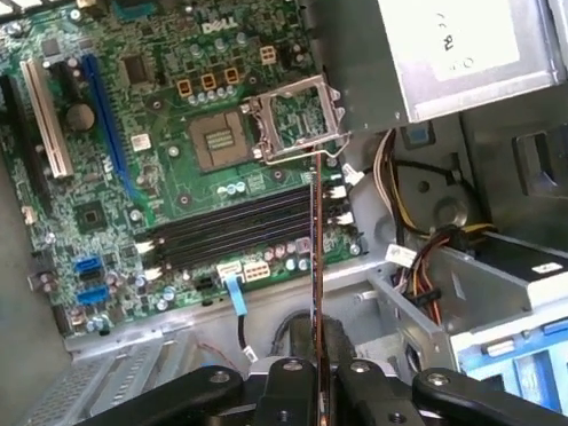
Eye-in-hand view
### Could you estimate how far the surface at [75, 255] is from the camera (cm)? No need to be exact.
~35 centimetres.

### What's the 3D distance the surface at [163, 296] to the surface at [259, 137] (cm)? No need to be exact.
~14 centimetres.

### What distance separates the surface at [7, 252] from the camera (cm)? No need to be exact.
~31 centimetres.

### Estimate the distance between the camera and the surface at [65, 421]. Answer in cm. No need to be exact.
~26 centimetres.

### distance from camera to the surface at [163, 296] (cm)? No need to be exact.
~35 centimetres.

